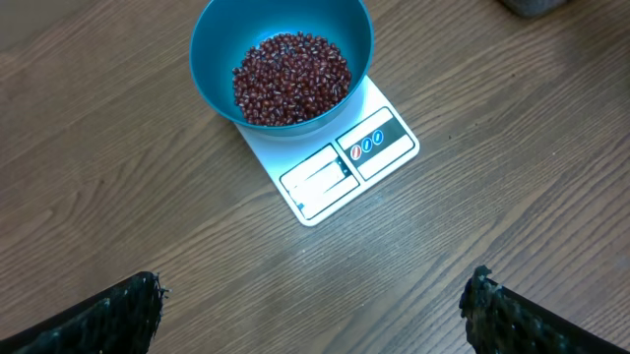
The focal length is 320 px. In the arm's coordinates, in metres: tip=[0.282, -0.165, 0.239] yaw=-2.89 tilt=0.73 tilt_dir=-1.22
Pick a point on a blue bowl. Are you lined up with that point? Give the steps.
Blue bowl: pixel (237, 23)
Where the gripper would land if lowered vertically: (335, 273)
Offset right in the image ~ -0.100 m
Offset up in the image ~ 0.251 m
Image right, in the arm's axes = (cos(yaw), sin(yaw)) = (cos(-2.89), sin(-2.89)) = (-0.969, -0.249)
Image up, in the arm's axes = (-sin(yaw), cos(yaw)) = (0.249, -0.969)
Move = offset right * image right + offset up * image up = -0.100 * (-0.969, -0.249) + 0.251 * (0.249, -0.969) = (0.159, -0.218) m
New position = tip + move = (0.282, -0.165) + (0.159, -0.218) = (0.441, -0.383) m
Length of the move = sqrt(0.159**2 + (-0.218)**2) = 0.270 m
Lined up (within 0.02 m)? 0.270 >= 0.02, so no
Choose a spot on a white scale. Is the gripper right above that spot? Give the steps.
White scale: pixel (325, 165)
Where the gripper would land if lowered vertically: (335, 273)
Offset right in the image ~ -0.010 m
Offset up in the image ~ 0.111 m
Image right, in the arm's axes = (cos(yaw), sin(yaw)) = (cos(-2.89), sin(-2.89)) = (-0.969, -0.249)
Image up, in the arm's axes = (-sin(yaw), cos(yaw)) = (0.249, -0.969)
Move = offset right * image right + offset up * image up = -0.010 * (-0.969, -0.249) + 0.111 * (0.249, -0.969) = (0.037, -0.105) m
New position = tip + move = (0.282, -0.165) + (0.037, -0.105) = (0.319, -0.270) m
Length of the move = sqrt(0.037**2 + (-0.105)**2) = 0.111 m
Lined up (within 0.02 m)? 0.111 >= 0.02, so no
